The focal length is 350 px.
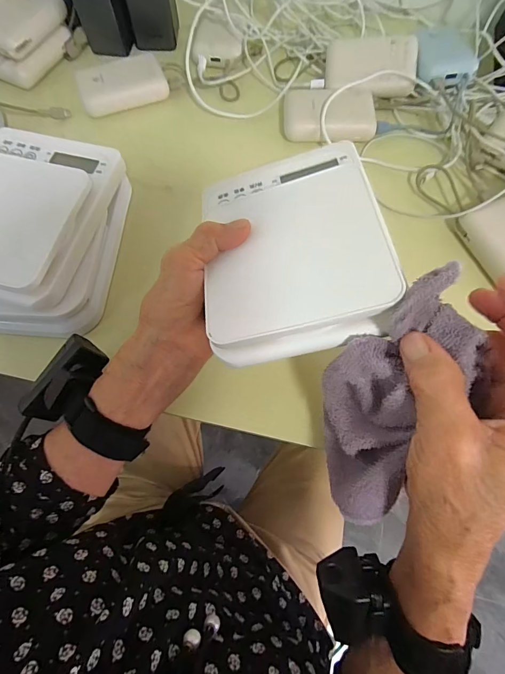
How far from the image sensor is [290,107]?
41.4cm

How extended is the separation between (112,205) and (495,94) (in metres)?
0.466

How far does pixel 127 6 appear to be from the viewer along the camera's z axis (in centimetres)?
43.1

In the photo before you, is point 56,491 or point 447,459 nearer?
point 447,459

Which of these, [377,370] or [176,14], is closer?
[377,370]

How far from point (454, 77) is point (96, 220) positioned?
1.409 ft

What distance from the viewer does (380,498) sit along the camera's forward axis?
222 mm

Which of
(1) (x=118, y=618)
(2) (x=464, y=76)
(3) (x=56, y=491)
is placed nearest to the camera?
(1) (x=118, y=618)

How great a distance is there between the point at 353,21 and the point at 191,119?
0.276 meters

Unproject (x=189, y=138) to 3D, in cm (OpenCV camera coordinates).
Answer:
(-7.5, -23.6, 42.2)

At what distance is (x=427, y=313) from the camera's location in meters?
0.203

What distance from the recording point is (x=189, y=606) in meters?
0.243

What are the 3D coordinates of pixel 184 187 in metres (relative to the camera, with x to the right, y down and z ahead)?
(-0.077, -0.169, 0.400)

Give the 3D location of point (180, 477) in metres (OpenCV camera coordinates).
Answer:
(-0.112, 0.220, 0.555)

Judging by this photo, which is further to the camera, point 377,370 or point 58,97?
point 58,97

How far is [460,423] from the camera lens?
0.554 ft

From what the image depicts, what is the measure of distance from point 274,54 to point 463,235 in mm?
346

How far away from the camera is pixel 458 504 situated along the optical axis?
0.559 feet

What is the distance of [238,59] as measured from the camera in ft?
1.473

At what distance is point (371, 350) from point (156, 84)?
42.8cm

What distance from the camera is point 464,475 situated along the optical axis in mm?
167

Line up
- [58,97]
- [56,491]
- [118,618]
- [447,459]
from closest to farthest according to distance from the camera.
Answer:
1. [447,459]
2. [118,618]
3. [56,491]
4. [58,97]

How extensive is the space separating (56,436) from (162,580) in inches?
5.16
